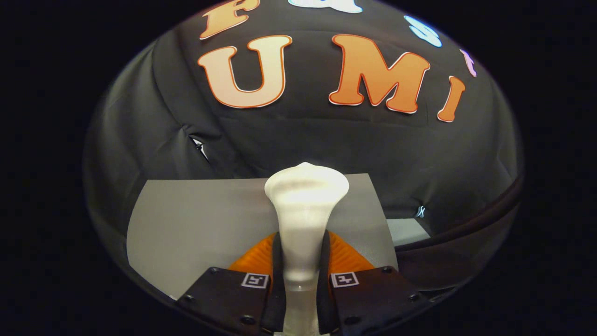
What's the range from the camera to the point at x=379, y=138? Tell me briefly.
59.7 centimeters or so.
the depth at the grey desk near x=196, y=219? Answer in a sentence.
Its depth is about 18.7 centimeters.
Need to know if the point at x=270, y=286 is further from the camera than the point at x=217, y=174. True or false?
false
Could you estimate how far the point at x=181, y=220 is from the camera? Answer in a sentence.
It's about 18.4 centimeters away.
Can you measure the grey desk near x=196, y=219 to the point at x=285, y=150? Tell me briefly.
Just about 57.2 centimeters.
